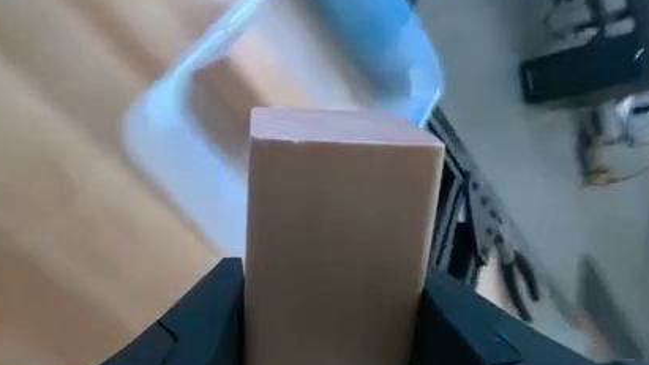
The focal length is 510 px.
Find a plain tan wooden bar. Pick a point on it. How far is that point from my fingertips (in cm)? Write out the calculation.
Where the fingertips would meet: at (316, 276), depth ≈ 10.9 cm
Plain tan wooden bar: at (343, 204), depth ≈ 7.9 cm
Ahead = object depth - fingertip depth = 7.9 - 10.9 = -3.0 cm
Right of the fingertips ≈ 0.1 cm
Down from the fingertips ≈ -1.6 cm
Total distance = √(ahead² + right² + down²) = √((-3.0)² + 0.1² + (-1.6)²) = 3.4 cm
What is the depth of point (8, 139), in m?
0.219
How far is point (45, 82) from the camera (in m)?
0.232
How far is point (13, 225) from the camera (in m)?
0.217
